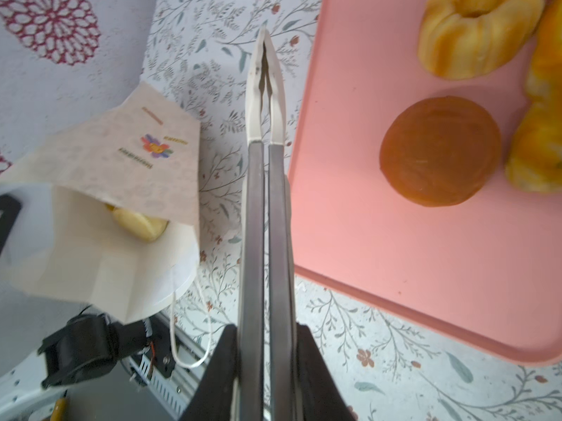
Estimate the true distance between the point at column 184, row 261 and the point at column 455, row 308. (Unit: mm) About 305 mm apart.
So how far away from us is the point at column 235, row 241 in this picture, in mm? I'd estimate 372 mm.
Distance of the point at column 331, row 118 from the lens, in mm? I'd say 304 mm.
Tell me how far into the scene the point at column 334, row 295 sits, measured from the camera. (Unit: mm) Close to 290 mm.
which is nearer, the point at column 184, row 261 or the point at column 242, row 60 Pretty sure it's the point at column 184, row 261.
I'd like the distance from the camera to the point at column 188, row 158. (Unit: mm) 303 mm from the camera.
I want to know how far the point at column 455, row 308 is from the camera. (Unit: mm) Its depth is about 231 mm.
